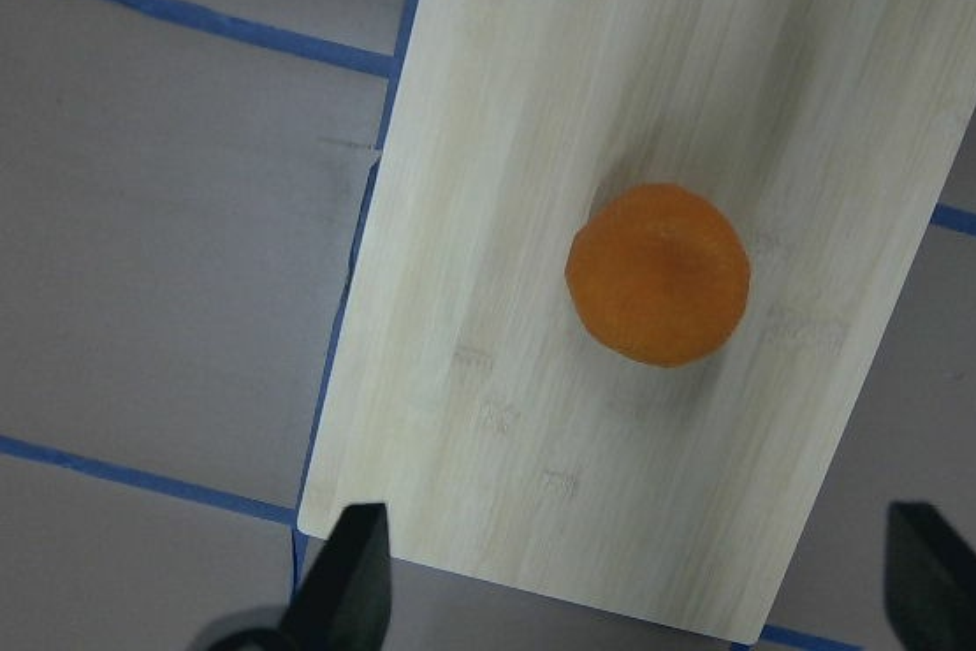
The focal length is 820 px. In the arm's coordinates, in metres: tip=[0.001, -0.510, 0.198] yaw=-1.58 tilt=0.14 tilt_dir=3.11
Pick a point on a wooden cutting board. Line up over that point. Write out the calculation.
Wooden cutting board: at (607, 44)
Spot straight below the gripper: (604, 289)
Gap right in the picture ~ 0.004 m
Gap up in the picture ~ 0.087 m
Picture right, in the arm's axes = (cos(yaw), sin(yaw)) = (cos(-1.58), sin(-1.58)) = (-0.009, -1.000)
Picture up, in the arm's axes = (-sin(yaw), cos(yaw)) = (1.000, -0.009)
Move = gap right * picture right + gap up * picture up = 0.004 * (-0.009, -1.000) + 0.087 * (1.000, -0.009) = (0.087, -0.005) m
Target = tip + move = (0.001, -0.510) + (0.087, -0.005) = (0.088, -0.515) m
Length of the move = sqrt(0.087**2 + (-0.005)**2) = 0.087 m
Already lined up (within 0.02 m)? 0.087 >= 0.02, so no
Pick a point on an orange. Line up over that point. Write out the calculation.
Orange: at (658, 264)
Spot straight below the gripper: (604, 289)
Gap right in the picture ~ 0.020 m
Gap up in the picture ~ 0.009 m
Picture right, in the arm's axes = (cos(yaw), sin(yaw)) = (cos(-1.58), sin(-1.58)) = (-0.009, -1.000)
Picture up, in the arm's axes = (-sin(yaw), cos(yaw)) = (1.000, -0.009)
Move = gap right * picture right + gap up * picture up = 0.020 * (-0.009, -1.000) + 0.009 * (1.000, -0.009) = (0.009, -0.020) m
Target = tip + move = (0.001, -0.510) + (0.009, -0.020) = (0.010, -0.530) m
Length of the move = sqrt(0.009**2 + (-0.020)**2) = 0.022 m
Already lined up (within 0.02 m)? 0.022 >= 0.02, so no
